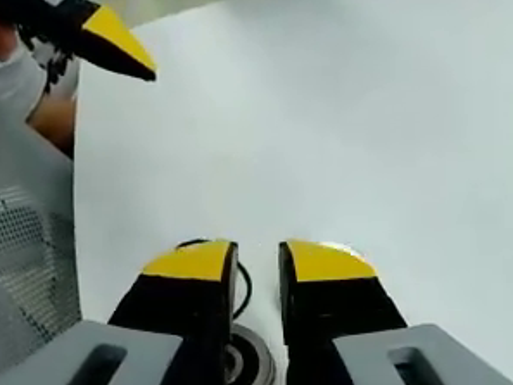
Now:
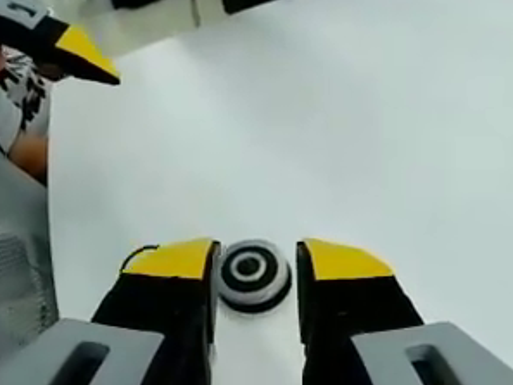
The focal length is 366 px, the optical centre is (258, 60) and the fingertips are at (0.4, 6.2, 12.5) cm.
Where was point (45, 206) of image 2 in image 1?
[69, 181]
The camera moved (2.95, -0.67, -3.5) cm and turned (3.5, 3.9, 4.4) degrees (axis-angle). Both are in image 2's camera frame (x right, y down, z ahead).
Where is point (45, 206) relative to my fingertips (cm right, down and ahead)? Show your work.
Same point in image 1: (69, 181)
Lens distortion: too large to triangulate
Depth by eye: about 26.6 cm
Right of the camera: about -18.9 cm
Down from the camera: about 12.9 cm
Offset = (right, down, depth) - fingertips = (-18.9, 12.9, 26.6) - (0.4, 6.2, 12.5) = (-19.3, 6.7, 14.1) cm
Between the fingers? no
